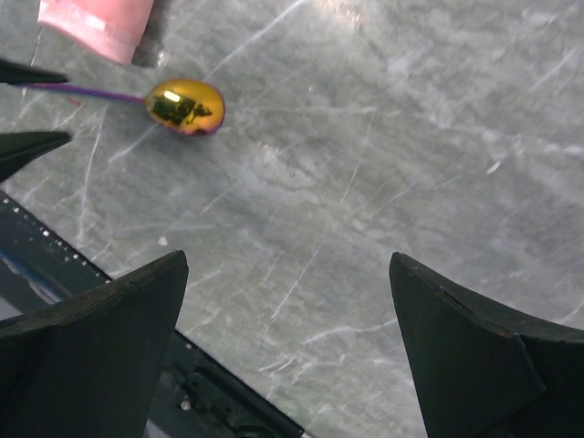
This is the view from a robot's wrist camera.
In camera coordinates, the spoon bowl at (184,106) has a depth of 255 millimeters.
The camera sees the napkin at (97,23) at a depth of 239 millimeters.
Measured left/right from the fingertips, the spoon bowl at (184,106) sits 77 millimeters left.
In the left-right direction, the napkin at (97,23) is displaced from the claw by 132 millimeters left.
